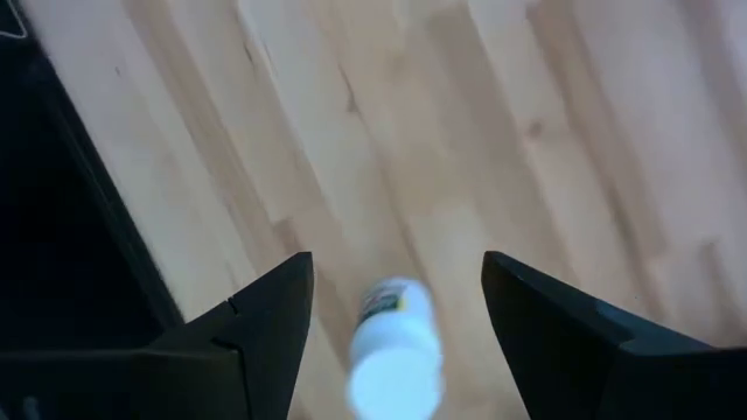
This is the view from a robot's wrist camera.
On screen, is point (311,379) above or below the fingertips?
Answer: below
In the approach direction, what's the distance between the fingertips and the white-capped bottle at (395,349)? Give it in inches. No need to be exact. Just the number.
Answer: 2
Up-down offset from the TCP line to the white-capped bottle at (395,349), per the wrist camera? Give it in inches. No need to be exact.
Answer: down: 3
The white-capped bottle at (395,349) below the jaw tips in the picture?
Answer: yes
